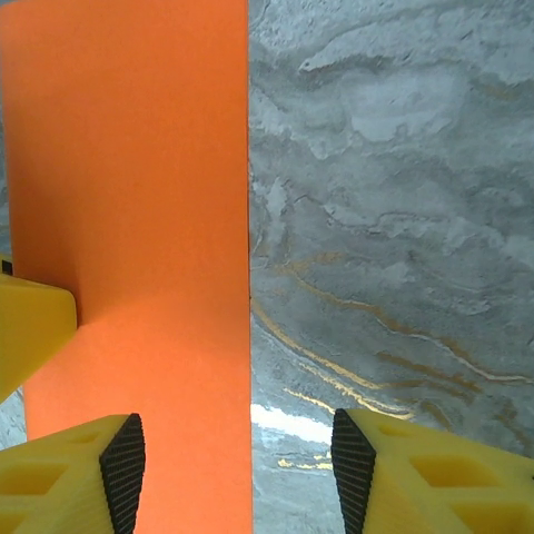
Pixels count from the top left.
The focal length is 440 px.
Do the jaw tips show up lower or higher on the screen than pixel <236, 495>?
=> higher
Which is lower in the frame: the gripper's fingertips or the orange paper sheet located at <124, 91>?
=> the gripper's fingertips
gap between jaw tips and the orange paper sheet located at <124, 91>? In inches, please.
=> 4.2
